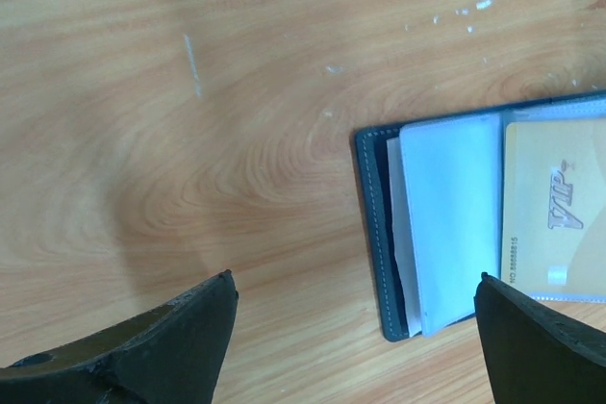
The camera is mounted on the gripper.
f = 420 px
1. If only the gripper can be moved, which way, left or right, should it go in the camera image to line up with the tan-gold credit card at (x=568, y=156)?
right
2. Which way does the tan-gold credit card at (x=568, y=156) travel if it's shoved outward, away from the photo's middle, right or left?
right
